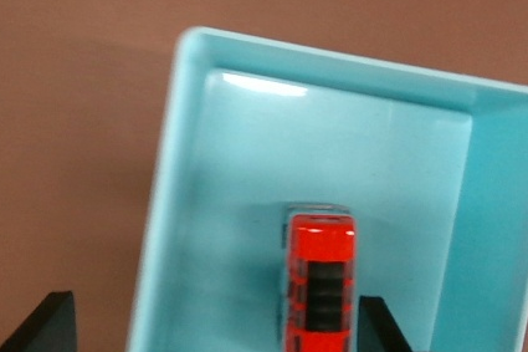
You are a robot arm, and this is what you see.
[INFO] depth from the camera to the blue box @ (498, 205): 13 in
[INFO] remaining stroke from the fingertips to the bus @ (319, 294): 6 in
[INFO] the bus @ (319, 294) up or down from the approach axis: down
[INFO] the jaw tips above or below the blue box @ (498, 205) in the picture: below
